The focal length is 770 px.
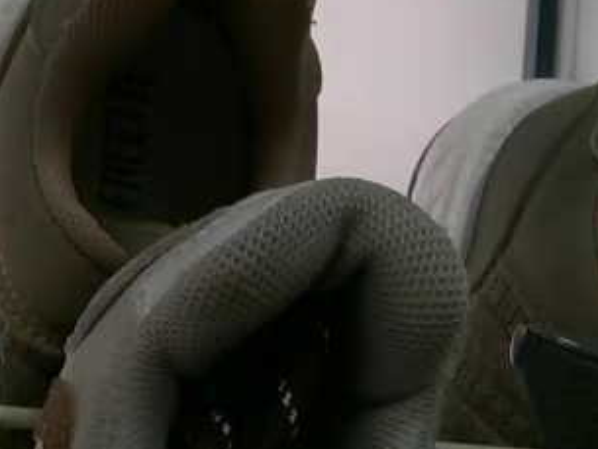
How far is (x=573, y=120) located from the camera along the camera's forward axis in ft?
0.773

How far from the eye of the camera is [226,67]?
0.181 m

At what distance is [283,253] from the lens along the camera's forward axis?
94mm

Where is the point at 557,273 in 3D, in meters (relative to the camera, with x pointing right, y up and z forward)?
(0.067, -0.013, 0.213)

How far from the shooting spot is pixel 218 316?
0.304ft

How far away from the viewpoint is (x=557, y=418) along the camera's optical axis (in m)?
0.099

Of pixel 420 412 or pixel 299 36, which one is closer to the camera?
pixel 420 412

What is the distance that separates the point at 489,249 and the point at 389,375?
140 millimetres

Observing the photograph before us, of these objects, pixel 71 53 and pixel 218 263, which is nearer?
pixel 218 263

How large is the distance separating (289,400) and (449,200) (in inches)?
6.90

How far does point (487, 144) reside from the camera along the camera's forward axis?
0.257 meters

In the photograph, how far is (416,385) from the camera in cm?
10.1

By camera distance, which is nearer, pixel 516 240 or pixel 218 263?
pixel 218 263

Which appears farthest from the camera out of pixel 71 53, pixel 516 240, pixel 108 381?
pixel 516 240

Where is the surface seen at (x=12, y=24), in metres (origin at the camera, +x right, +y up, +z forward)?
(-0.060, 0.043, 0.159)

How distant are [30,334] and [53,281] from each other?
0.012m

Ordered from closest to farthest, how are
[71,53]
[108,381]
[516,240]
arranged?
[108,381] → [71,53] → [516,240]

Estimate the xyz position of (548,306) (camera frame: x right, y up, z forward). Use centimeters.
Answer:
(6.5, -2.2, 21.3)

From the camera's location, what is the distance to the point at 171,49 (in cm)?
17.5

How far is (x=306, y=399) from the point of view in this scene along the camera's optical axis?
99 millimetres

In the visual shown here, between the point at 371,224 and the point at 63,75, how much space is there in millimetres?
87

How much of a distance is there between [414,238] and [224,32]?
96 millimetres
